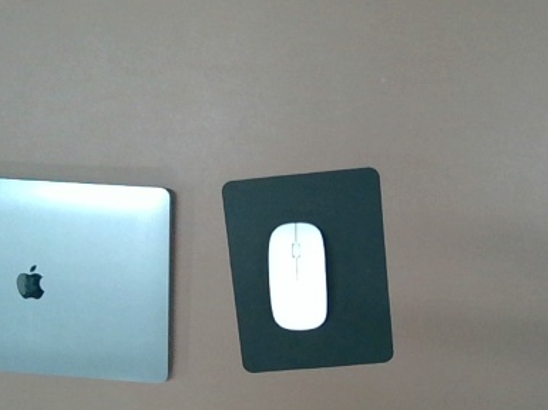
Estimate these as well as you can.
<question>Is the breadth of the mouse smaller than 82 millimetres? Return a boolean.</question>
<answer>True</answer>
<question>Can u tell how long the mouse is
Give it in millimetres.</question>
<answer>113 millimetres.</answer>
